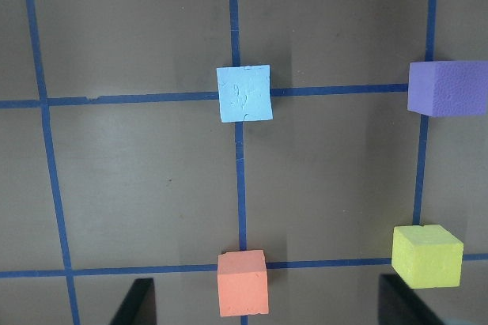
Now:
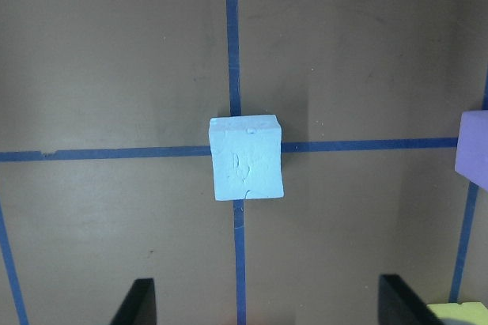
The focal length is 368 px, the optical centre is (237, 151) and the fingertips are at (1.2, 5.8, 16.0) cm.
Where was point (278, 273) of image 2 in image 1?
[272, 199]
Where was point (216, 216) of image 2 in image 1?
[222, 150]
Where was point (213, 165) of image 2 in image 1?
[220, 95]
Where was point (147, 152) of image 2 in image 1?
[168, 96]
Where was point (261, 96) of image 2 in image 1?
[255, 51]
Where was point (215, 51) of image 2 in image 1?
[220, 17]
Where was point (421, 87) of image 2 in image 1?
[377, 44]
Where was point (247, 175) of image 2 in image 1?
[245, 102]
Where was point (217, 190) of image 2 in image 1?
[222, 114]
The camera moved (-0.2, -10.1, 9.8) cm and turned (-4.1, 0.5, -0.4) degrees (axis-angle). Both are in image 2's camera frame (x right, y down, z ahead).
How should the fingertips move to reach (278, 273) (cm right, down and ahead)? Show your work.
Match in image 1: (272, 199)
Lens distortion: small
Without the rotation = (272, 199) rotated by (4.1, -0.5, 0.4) degrees = (268, 173)
Shift in y = 173 - 273 = -100 px
Pixels from centre = 173 - 151 = 22 px
Depth = (focal length × move down - pixels from centre × move ahead) / shift = (368 × (-10.1) - 22 × 9.8) / (-100) = (-3716.8 - 215.6) / (-100) = -3932.4 / (-100) = 39.3 cm
Right of the camera = (x - centre x) × depth / focal length = (278 - 237) × 39.3 / 368 = 4.4 cm
Down from the camera = (y - centre y) × depth / focal length = (273 - 151) × 39.3 / 368 = 13.0 cm
From the fingertips = (right, down, depth) - fingertips = (4.4, 13.0, 39.3) - (1.2, 5.8, 16.0) = (3.2, 7.2, 23.3) cm
Would the fingertips close on that exact spot? no
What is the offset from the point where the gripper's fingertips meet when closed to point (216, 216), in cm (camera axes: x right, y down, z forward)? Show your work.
Match in image 1: (222, 150)
Lens distortion: small
Without the rotation = (222, 150) rotated by (4.1, -0.5, 0.4) degrees = (219, 123)
Shift in y = 123 - 216 = -93 px
Pixels from centre = 123 - 151 = -28 px
Depth = (focal length × move down - pixels from centre × move ahead) / shift = (368 × (-10.1) - (-28) × 9.8) / (-93) = (-3716.8 - (-274.4)) / (-93) = -3442.4 / (-93) = 37.0 cm
Right of the camera = (x - centre x) × depth / focal length = (216 - 237) × 37.0 / 368 = -2.1 cm
Down from the camera = (y - centre y) × depth / focal length = (216 - 151) × 37.0 / 368 = 6.5 cm
From the fingertips = (right, down, depth) - fingertips = (-2.1, 6.5, 37.0) - (1.2, 5.8, 16.0) = (-3.3, 0.7, 21.0) cm
Would the fingertips close on that exact spot? no
